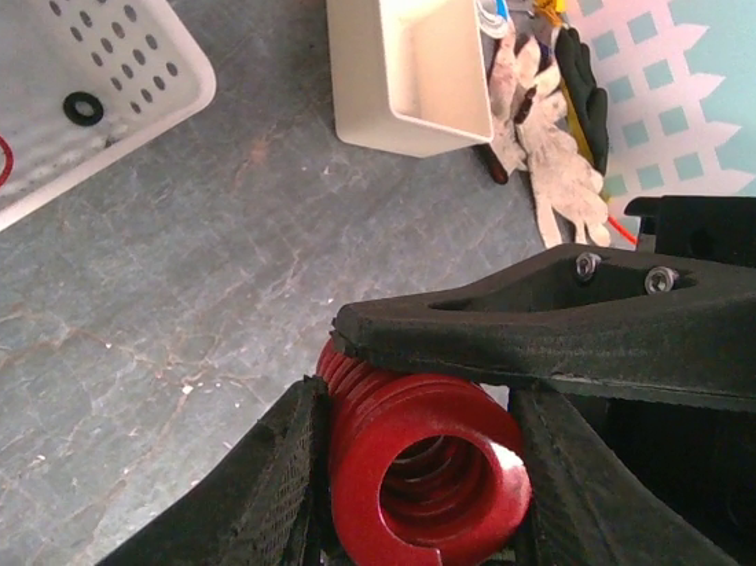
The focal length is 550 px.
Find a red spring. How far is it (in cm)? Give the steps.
Location: (429, 480)
Edge pixels: (329, 462), (519, 440)
Size in pixels = sqrt((519 - 329)^2 + (462 - 440)^2) = 191 px
True size ≈ 3.0 cm
Depth = focal length * true size / size in pixels = 550 * 3.0 / 191 = 8.6 cm
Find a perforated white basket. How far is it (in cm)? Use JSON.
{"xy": [54, 43], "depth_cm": 28.6}
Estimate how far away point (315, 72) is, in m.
0.41
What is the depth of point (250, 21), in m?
0.38
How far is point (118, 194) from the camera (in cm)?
29.9
